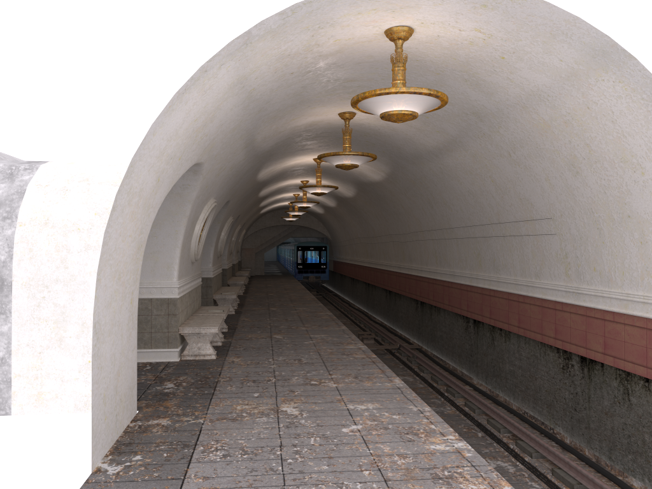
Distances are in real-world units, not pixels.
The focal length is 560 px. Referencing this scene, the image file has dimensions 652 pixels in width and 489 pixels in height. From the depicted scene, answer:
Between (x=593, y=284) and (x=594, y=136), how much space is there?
2.10 m

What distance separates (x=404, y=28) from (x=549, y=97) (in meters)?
1.87

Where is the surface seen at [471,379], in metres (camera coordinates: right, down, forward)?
(3.02, 2.81, 11.74)

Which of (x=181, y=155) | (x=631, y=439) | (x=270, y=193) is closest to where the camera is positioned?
(x=181, y=155)

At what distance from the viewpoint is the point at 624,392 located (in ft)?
22.6

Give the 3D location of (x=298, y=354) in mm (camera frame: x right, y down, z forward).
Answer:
(-444, 1801, 9261)

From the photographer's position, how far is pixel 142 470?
14.5ft

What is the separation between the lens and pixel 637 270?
6437mm

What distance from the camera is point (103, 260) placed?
4.52 meters

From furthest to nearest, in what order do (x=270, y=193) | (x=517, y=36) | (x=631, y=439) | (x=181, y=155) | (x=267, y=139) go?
(x=270, y=193), (x=267, y=139), (x=631, y=439), (x=181, y=155), (x=517, y=36)

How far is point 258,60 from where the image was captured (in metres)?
5.43

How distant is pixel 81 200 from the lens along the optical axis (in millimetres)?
6224

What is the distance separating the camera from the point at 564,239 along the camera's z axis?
25.9ft

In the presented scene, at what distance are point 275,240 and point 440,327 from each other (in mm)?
21921

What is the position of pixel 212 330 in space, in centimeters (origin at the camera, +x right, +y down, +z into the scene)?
(-178, 134, 883)

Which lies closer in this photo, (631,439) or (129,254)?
(129,254)

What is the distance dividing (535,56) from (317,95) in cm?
324

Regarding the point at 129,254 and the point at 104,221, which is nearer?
the point at 129,254

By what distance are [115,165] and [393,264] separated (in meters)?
12.8

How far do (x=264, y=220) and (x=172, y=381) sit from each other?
2615 cm

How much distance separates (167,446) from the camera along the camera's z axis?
16.4 ft

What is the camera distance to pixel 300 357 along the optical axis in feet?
29.5

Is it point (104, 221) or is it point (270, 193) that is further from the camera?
point (270, 193)
